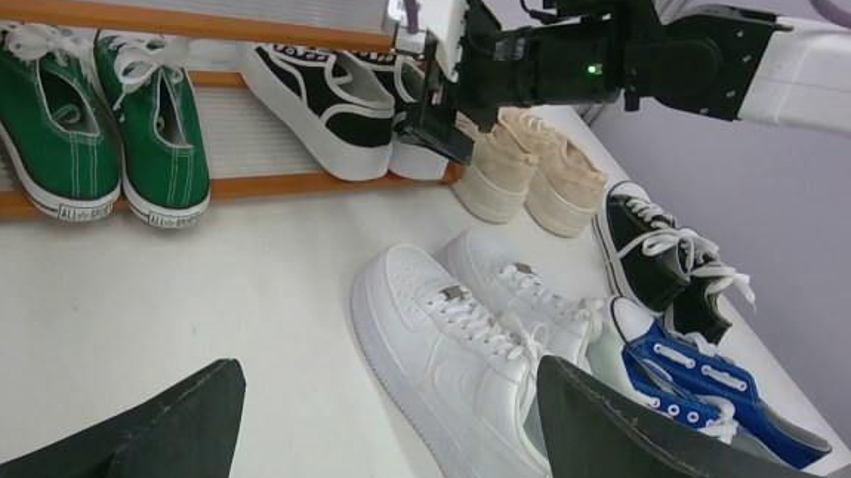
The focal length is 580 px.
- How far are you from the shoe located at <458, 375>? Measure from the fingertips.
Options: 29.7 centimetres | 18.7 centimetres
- 29.7 centimetres
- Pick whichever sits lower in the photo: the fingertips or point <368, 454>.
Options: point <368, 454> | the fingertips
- point <368, 454>
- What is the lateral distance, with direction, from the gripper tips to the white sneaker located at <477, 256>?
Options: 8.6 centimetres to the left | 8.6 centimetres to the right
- 8.6 centimetres to the right
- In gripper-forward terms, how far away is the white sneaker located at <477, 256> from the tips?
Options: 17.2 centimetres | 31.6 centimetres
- 31.6 centimetres
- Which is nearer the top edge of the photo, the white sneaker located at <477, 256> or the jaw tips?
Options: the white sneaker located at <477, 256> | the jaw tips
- the white sneaker located at <477, 256>
